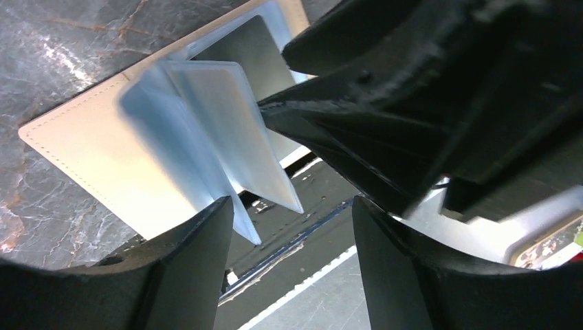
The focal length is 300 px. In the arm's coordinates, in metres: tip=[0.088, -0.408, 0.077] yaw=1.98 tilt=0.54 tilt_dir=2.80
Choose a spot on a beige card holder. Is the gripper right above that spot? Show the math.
Beige card holder: at (82, 135)
Going straight down, the gripper lands at: (256, 151)
Offset right in the image ≈ -0.095 m
Offset up in the image ≈ 0.027 m
Image right, in the arm's axes = (cos(yaw), sin(yaw)) = (cos(1.98), sin(1.98)) = (-0.398, 0.917)
Image up, in the arm's axes = (-sin(yaw), cos(yaw)) = (-0.917, -0.398)
Move = offset right × image right + offset up × image up = -0.095 × (-0.398, 0.917) + 0.027 × (-0.917, -0.398) = (0.013, -0.098) m
New position = tip + move = (0.088, -0.408) + (0.013, -0.098) = (0.101, -0.506) m
Distance to move = √(0.013² + (-0.098)²) = 0.099 m
Lined up (within 0.02 m)? 0.099 ≥ 0.02, so no
